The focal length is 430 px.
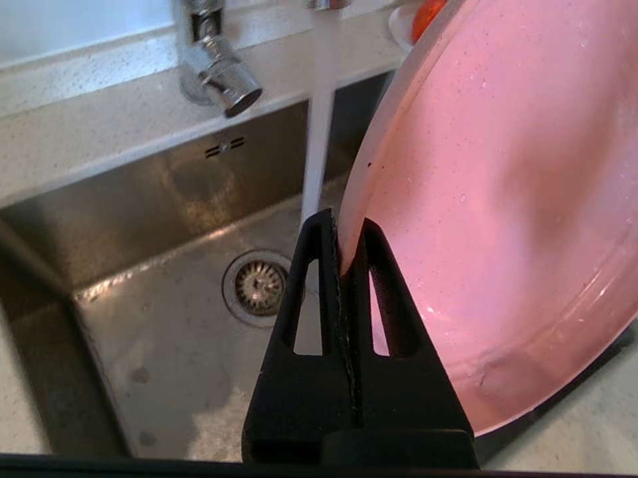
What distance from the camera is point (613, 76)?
0.17 m

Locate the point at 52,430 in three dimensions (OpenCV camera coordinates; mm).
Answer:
(-205, 147, 316)

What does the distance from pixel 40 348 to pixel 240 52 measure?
0.39 meters

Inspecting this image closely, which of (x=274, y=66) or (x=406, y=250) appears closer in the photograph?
(x=406, y=250)

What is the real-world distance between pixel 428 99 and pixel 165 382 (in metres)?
0.54

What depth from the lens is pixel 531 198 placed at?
18.7 centimetres

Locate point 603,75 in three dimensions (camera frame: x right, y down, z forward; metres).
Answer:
(0.108, -0.063, 0.173)

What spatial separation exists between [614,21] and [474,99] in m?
0.06

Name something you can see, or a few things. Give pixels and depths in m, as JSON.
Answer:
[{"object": "sink", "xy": [166, 218], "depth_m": 0.562}]

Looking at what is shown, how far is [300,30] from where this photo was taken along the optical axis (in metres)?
0.55

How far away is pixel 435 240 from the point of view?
16.8cm

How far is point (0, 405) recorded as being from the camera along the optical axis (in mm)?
299

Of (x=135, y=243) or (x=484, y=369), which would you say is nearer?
(x=484, y=369)

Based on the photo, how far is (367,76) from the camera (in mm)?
557

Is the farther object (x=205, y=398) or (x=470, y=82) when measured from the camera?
(x=205, y=398)

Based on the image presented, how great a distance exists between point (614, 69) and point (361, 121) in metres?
0.48

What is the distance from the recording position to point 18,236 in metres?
0.43

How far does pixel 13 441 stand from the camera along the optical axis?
29.0cm
